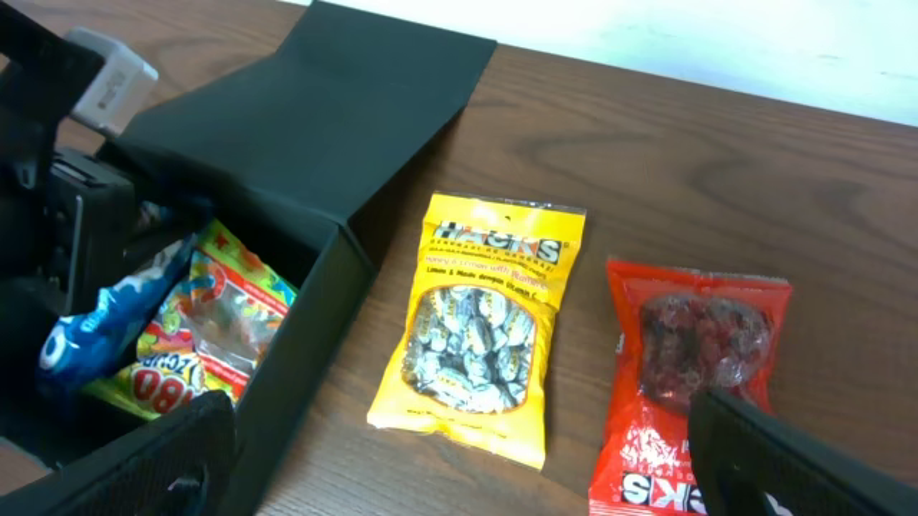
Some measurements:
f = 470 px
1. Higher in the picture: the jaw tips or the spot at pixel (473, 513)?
The jaw tips.
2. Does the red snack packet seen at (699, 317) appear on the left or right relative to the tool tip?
Right.
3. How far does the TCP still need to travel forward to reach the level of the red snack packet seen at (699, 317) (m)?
Approximately 0.167 metres.
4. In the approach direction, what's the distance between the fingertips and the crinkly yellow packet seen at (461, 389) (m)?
Approximately 0.154 metres.
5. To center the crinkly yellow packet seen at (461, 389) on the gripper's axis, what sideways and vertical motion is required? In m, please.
Right 0.003 metres, down 0.122 metres.
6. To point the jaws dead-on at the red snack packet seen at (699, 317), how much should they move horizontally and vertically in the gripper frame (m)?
Right 0.146 metres, down 0.078 metres.
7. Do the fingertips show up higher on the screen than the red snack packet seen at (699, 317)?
No.
